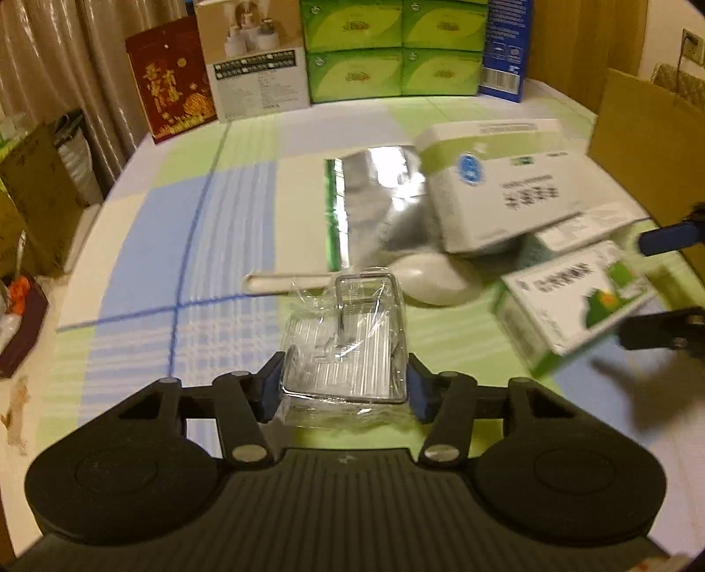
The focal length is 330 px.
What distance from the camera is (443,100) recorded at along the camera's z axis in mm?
419

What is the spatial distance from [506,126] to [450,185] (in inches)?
2.55

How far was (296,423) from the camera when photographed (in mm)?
145

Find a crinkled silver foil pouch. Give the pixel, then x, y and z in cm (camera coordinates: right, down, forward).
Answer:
(375, 207), at (1.7, -4.6, 20.4)

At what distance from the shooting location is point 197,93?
14.28 inches

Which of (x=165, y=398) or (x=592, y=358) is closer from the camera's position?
(x=165, y=398)

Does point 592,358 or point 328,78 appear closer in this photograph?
point 592,358

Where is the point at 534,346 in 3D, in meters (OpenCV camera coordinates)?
(0.100, 0.035, 0.153)

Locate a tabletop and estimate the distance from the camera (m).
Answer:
[185,211], 0.272 m

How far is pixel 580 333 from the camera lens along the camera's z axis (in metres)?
0.14

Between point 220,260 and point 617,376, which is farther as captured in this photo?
point 220,260

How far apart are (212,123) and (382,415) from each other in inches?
17.36

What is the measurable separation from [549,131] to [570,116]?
37.5 cm

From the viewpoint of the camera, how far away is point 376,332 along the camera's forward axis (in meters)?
0.16

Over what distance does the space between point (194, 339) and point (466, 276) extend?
6.82 inches

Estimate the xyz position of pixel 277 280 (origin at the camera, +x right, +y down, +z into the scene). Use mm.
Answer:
(-46, 0, 215)

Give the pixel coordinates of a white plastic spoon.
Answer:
[423,282]

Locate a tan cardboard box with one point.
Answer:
[639,145]

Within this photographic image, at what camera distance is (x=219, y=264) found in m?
0.23

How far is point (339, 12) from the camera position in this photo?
0.32 metres

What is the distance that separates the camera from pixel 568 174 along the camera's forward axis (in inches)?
7.34
